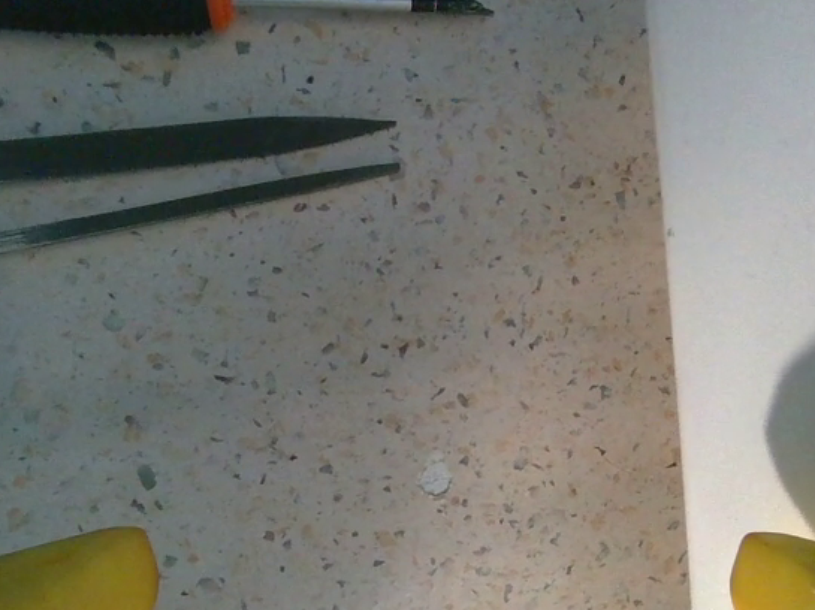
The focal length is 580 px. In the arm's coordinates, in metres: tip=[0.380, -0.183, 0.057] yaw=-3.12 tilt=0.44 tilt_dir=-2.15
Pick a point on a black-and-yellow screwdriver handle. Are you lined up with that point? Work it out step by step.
Black-and-yellow screwdriver handle: pixel (53, 12)
Going straight down, the gripper lands at: (393, 476)
Error right in the image ≈ -0.062 m
Error up in the image ≈ 0.092 m
Image right, in the arm's axes = (cos(yaw), sin(yaw)) = (cos(-3.12), sin(-3.12)) = (-1.000, -0.022)
Image up, in the arm's axes = (-sin(yaw), cos(yaw)) = (0.022, -1.000)
Move = error right × image right + error up × image up = -0.062 × (-1.000, -0.022) + 0.092 × (0.022, -1.000) = (0.064, -0.091) m
Target = tip + move = (0.380, -0.183) + (0.064, -0.091) = (0.444, -0.274) m
Length of the move = √(0.064² + (-0.091)²) = 0.111 m
Lined up (within 0.02 m)? 0.111 ≥ 0.02, so no
